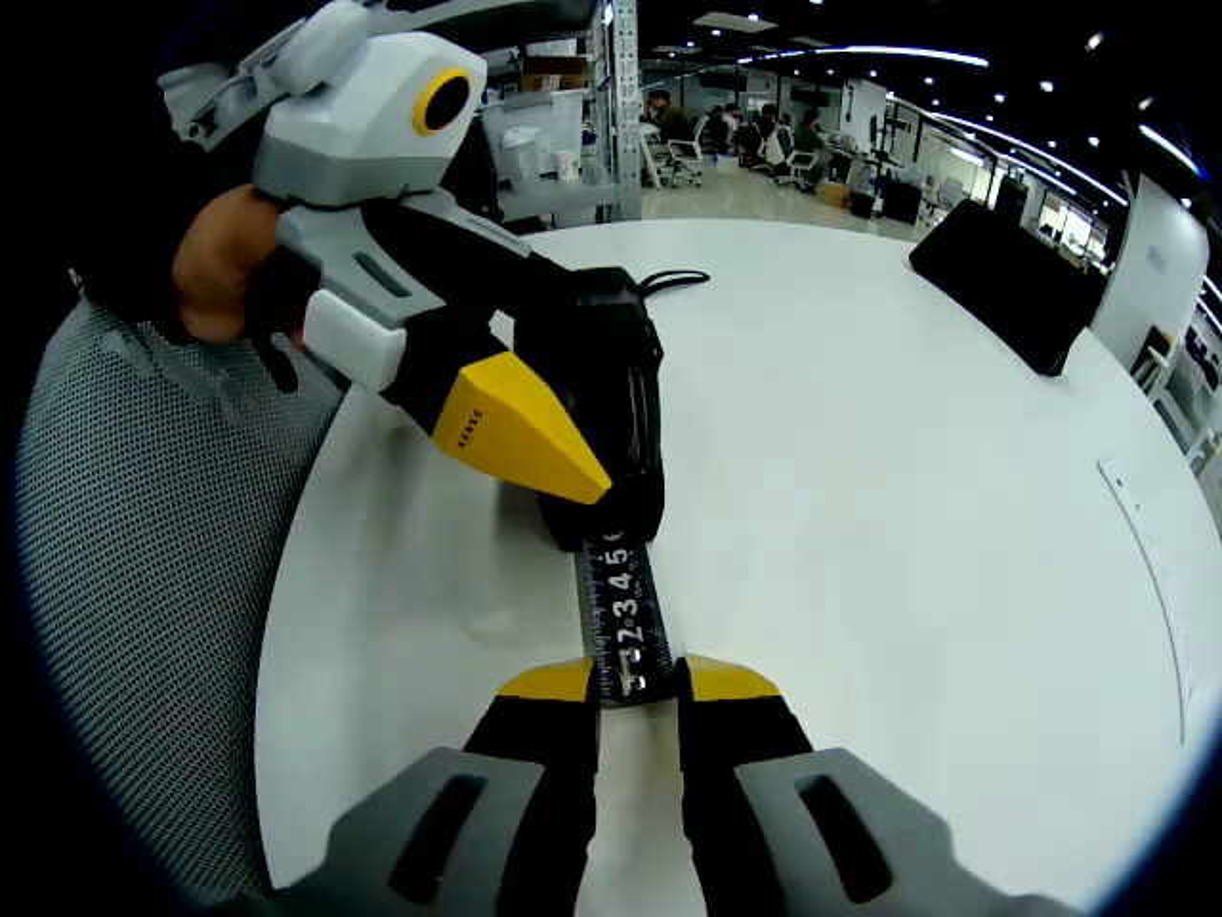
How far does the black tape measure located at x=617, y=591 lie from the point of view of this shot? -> Depth: 13.2 cm.
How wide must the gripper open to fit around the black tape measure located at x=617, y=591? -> Best guess: 2.3 cm.
